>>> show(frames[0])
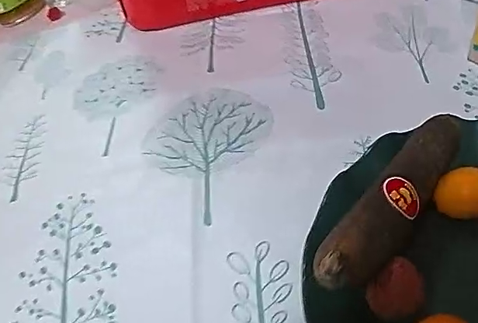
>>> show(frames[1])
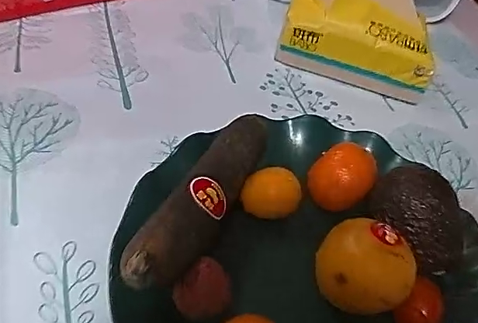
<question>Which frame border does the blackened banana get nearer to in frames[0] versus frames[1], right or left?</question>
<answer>right</answer>
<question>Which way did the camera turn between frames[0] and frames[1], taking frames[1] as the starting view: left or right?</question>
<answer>left</answer>
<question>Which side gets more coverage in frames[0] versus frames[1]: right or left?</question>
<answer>left</answer>
